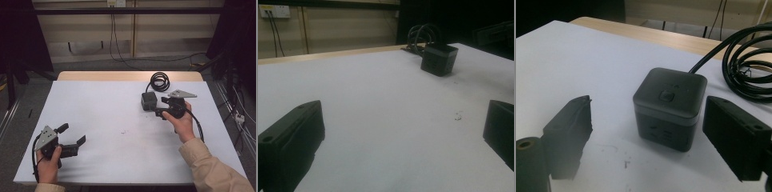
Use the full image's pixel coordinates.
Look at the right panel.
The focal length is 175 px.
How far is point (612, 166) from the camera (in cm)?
17.5
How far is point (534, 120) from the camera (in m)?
0.23
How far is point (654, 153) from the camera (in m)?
0.18
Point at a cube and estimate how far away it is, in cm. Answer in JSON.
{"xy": [670, 105], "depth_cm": 14.8}
